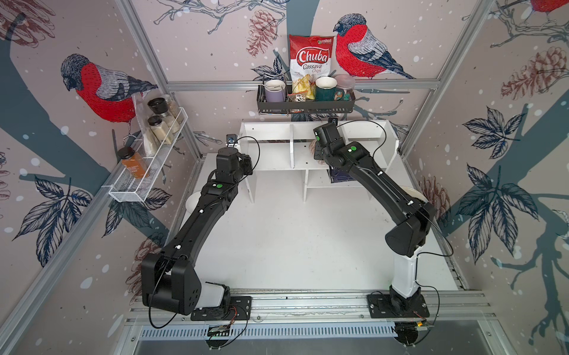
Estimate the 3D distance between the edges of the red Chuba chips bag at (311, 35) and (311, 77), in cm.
14.3
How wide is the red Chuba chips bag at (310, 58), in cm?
16.8
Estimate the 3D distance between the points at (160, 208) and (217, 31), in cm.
75.5
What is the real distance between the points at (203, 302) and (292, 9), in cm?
96.8
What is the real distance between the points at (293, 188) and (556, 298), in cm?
89.2
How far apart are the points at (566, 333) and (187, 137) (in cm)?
151.2
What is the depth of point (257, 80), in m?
0.968
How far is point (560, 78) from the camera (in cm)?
54.4
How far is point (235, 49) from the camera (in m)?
0.874
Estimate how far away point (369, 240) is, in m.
0.910
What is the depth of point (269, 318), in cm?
73.2
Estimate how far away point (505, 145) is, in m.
0.685
